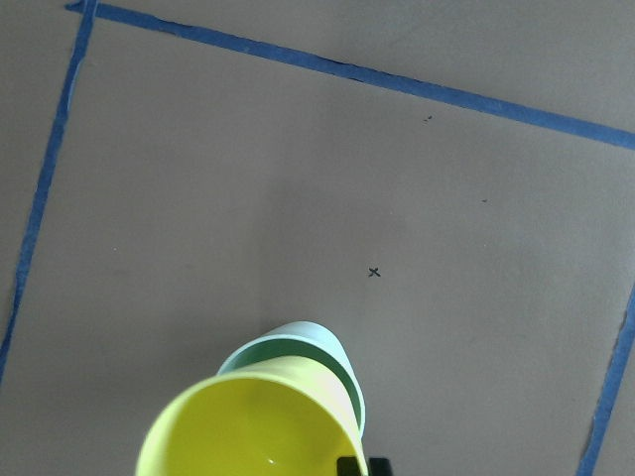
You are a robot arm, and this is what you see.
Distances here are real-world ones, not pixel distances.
**Question:** Please compute the straight-line distance between the spot at pixel [162, 356] and the spot at pixel [420, 288].
**Answer:** 7.1 in

**Question:** Estimate, in the real 3D scene, the distance from the spot at pixel [141, 194] to the spot at pixel [337, 181].
**Answer:** 5.3 in

**Question:** Straight-line distance, the spot at pixel [102, 276] to the spot at pixel [527, 182]?
**Answer:** 11.4 in

